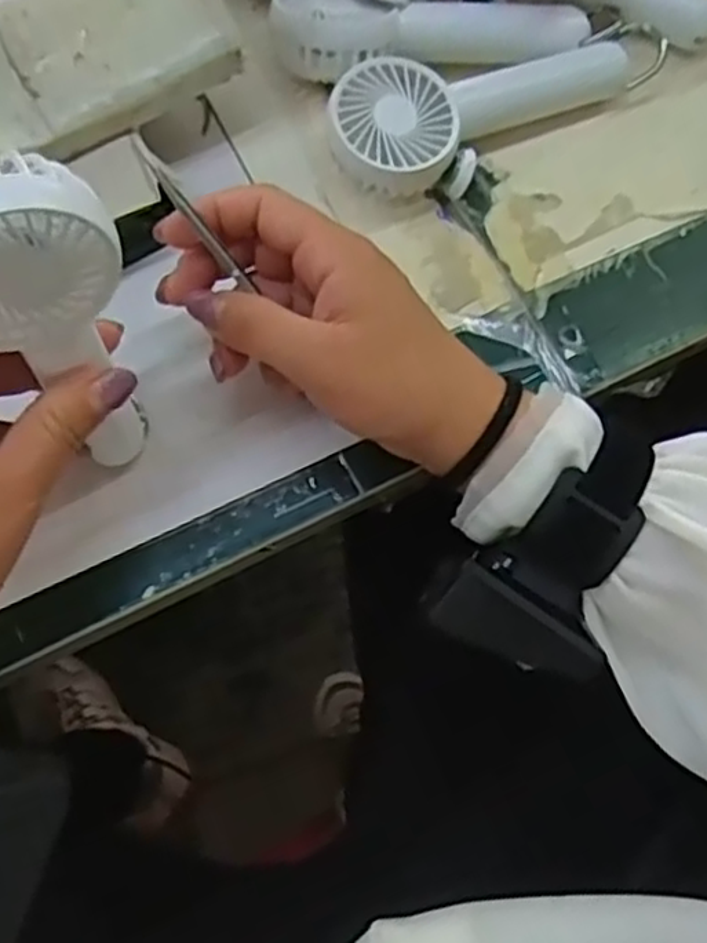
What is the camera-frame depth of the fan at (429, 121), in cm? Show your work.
Edge pixels: (328, 111), (622, 90)
Physical size across the line of sight ≈ 13.5 cm
Apparent size = √((622 - 328)² + (111 - 90)²) = 295 px
Focal length ≈ 880 px
Distance = focal length · physical size / apparent size = 880 · 13.5 / 295 = 40.3 cm
